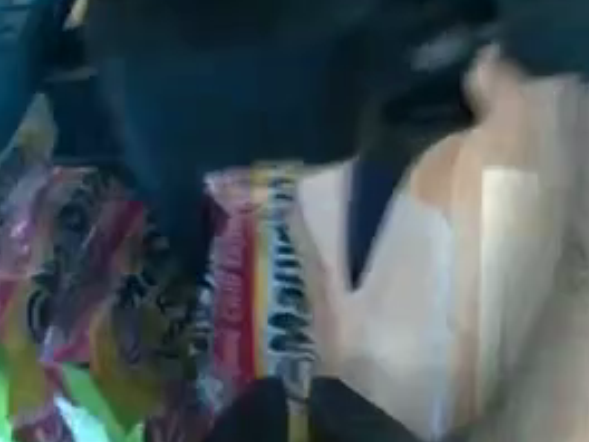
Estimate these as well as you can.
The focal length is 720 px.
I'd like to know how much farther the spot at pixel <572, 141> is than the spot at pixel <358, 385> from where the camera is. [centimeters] 15.9
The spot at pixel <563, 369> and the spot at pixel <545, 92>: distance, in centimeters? 26.3
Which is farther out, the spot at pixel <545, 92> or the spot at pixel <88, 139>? spot at pixel <545, 92>
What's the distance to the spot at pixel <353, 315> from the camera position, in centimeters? 35.3
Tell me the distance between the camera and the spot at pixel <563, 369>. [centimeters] 32.5
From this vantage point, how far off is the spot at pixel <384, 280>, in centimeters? 37.2
